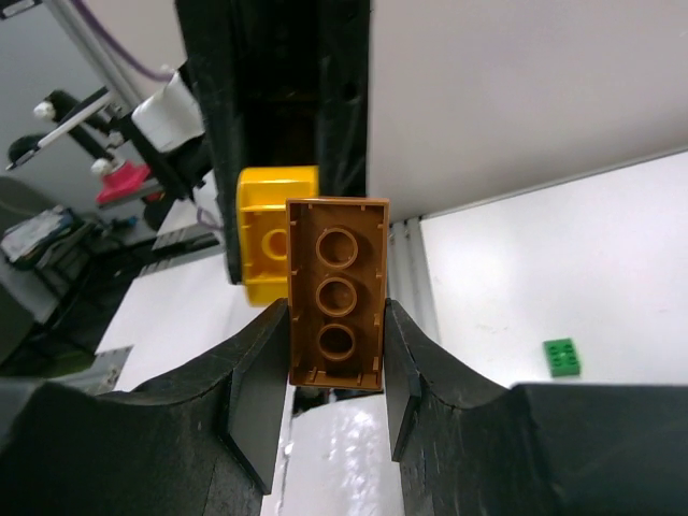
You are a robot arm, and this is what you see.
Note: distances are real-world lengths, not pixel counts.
Between the spot at pixel (352, 419) and the spot at pixel (246, 161), what's the distance? Reply in plain English.
43.9cm or so.
From this vantage point, how far off is the spot at pixel (210, 134)? Reply in plain English.
The depth is 18.3cm.
Please determine whether the spot at pixel (246, 161) is closer to the camera than the spot at pixel (389, 278). (Y/N)
Y
Looking at this photo, is the spot at pixel (398, 333) or the spot at pixel (352, 419) farther from where the picture was taken? Reply in plain English.
The more distant is the spot at pixel (352, 419).
